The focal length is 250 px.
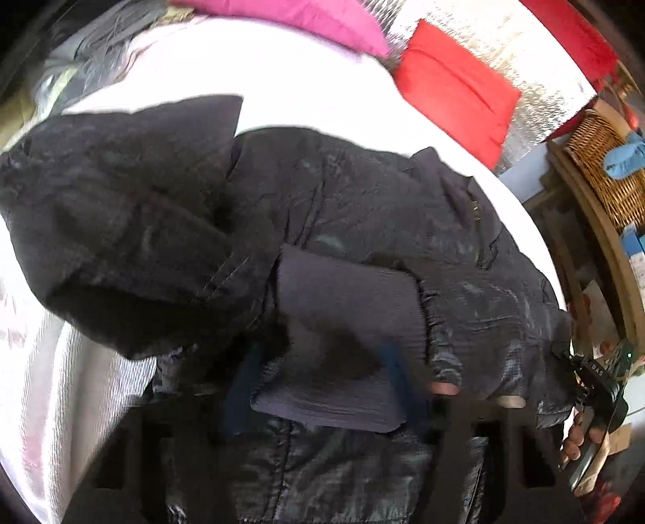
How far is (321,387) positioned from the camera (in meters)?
0.10

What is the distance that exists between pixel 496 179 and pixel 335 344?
608mm

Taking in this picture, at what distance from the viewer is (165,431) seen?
52mm

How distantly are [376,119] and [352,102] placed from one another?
4.4 cm

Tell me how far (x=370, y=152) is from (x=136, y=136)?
0.657ft

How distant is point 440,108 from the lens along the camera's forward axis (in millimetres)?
436

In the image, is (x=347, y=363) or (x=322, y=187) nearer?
(x=347, y=363)

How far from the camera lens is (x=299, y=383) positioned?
9.5 centimetres

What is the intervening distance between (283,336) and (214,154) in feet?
0.31

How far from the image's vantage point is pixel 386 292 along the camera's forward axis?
12.5 centimetres

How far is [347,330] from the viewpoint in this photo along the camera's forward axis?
0.362 ft

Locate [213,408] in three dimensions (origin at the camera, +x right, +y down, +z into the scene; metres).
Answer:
(-0.033, 0.041, 0.064)

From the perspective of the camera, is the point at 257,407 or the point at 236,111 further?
the point at 236,111

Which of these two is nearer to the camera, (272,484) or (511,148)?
(272,484)

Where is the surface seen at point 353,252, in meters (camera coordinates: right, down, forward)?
(0.020, -0.016, 0.156)

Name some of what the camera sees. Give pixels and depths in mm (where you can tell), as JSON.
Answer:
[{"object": "black quilted jacket", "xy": [363, 217], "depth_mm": 172}, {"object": "wicker basket", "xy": [605, 161]}, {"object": "pink pillow", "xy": [290, 15]}, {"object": "red cushion", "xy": [455, 88], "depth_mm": 423}, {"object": "dark ribbed cuff", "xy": [346, 315], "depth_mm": 113}, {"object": "white bedspread", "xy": [281, 81], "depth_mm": 252}]

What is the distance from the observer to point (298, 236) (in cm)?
14.1

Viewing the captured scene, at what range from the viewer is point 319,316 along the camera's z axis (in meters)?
0.11
